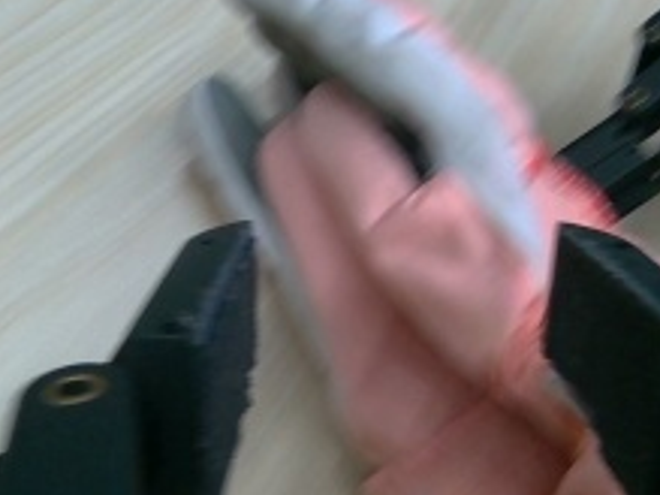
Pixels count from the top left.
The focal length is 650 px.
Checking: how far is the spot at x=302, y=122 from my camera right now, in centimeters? 19.8 cm
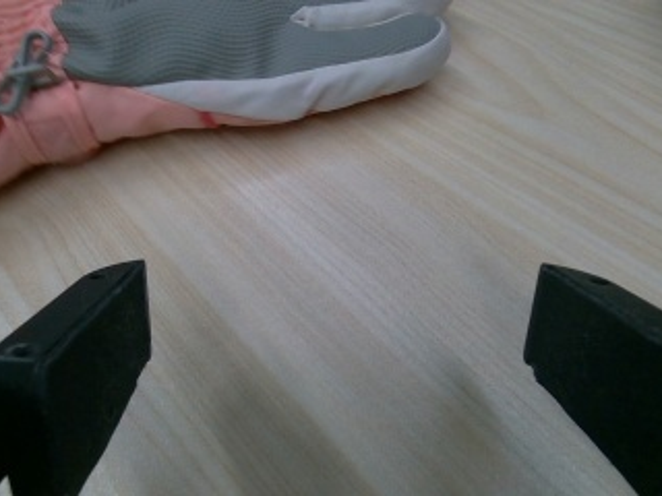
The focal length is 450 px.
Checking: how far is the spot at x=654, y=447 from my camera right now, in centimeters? 6.8 cm
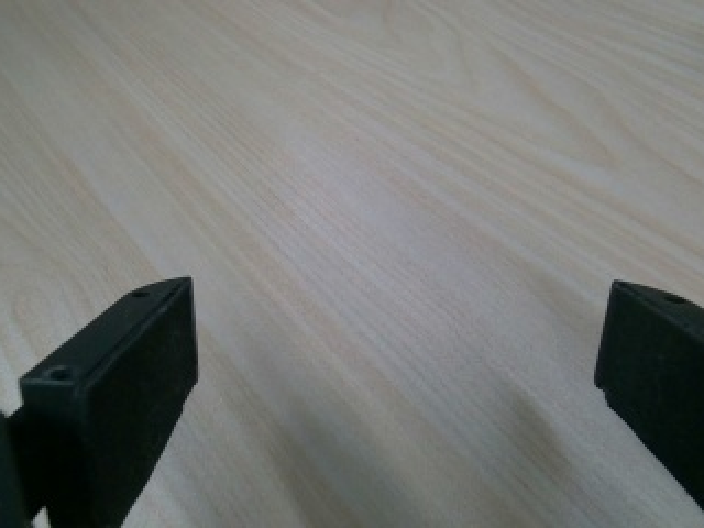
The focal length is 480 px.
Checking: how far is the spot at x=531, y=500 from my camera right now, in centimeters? 10.9 cm
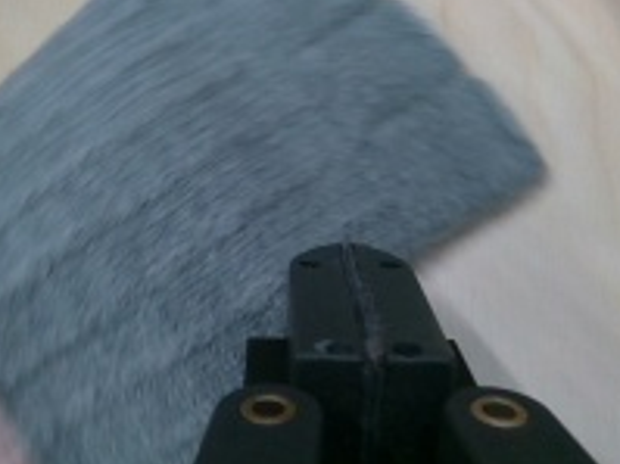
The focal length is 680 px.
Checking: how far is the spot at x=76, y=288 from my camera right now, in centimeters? 11.4 cm
